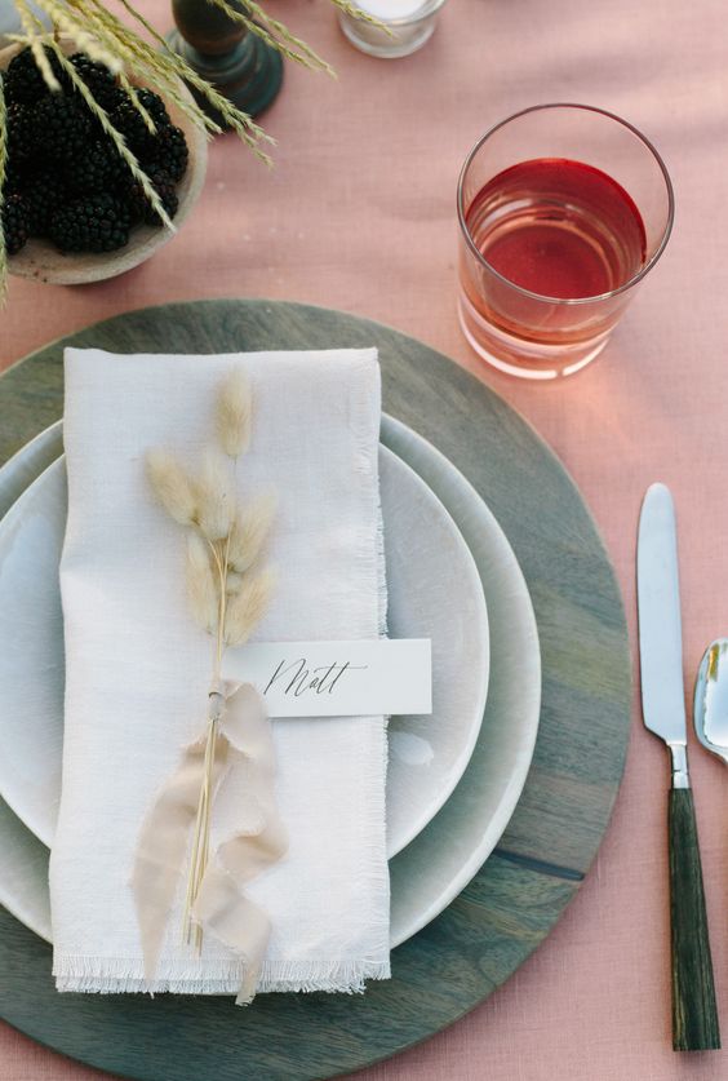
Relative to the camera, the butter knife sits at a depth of 63.1 cm.
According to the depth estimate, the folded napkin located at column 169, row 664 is 59.3 cm from the camera.
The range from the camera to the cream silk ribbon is 57.2 cm.
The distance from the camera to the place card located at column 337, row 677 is 59.0 cm.
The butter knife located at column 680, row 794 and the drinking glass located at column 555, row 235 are 23.6 cm apart.
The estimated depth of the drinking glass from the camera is 65.4 cm.
